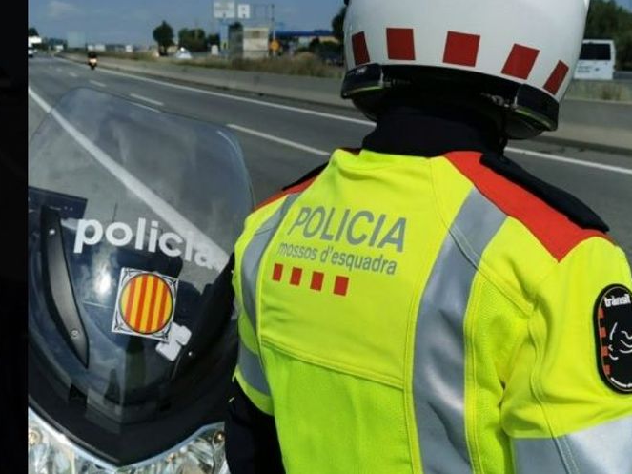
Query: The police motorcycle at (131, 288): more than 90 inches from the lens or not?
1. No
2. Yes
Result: 1. No
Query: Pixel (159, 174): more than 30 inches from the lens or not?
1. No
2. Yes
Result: 2. Yes
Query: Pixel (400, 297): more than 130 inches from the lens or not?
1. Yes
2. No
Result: 2. No
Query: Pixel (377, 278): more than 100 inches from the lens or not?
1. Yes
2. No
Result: 2. No
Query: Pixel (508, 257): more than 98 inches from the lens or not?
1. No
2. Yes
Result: 1. No
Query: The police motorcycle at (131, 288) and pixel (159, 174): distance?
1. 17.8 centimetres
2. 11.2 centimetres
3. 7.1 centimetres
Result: 1. 17.8 centimetres
